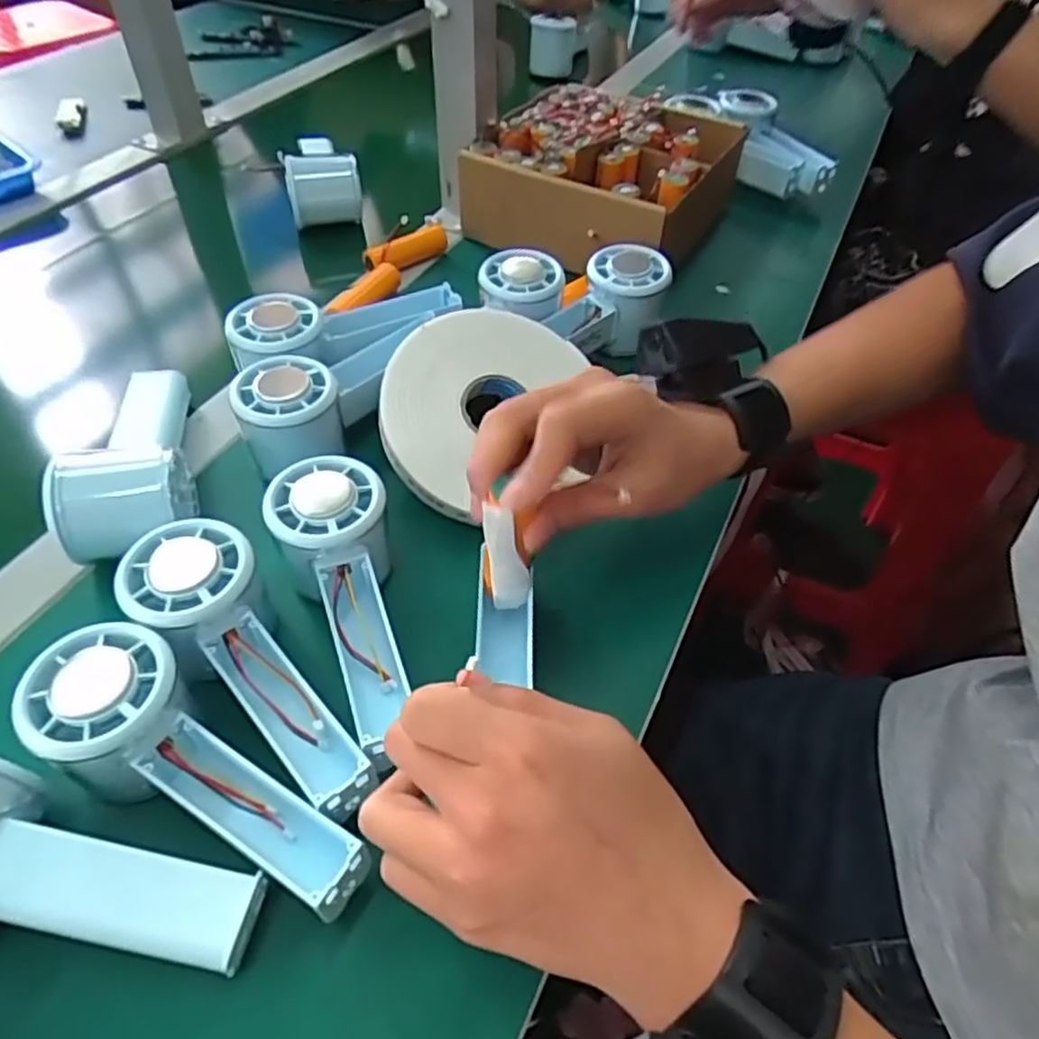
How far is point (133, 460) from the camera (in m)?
0.38
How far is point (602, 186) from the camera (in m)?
0.57
